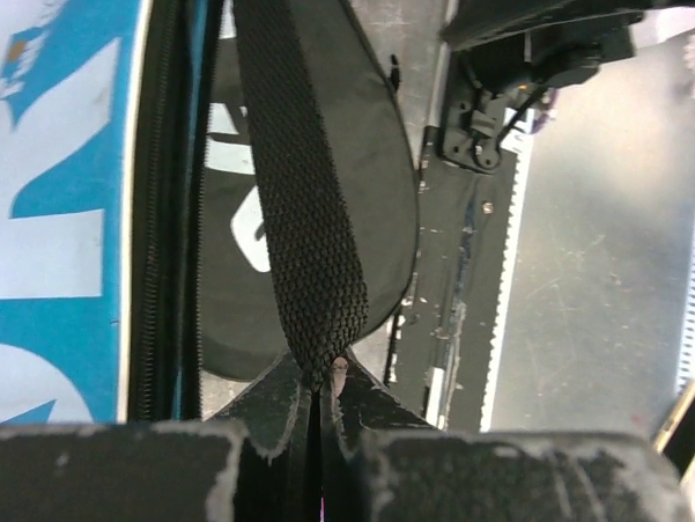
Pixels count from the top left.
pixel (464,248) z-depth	46.7 cm
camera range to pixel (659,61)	63.7 cm
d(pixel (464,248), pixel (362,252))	14.7 cm
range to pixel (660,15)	32.1 cm
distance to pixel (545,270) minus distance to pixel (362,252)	17.0 cm
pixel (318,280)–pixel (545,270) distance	46.1 cm
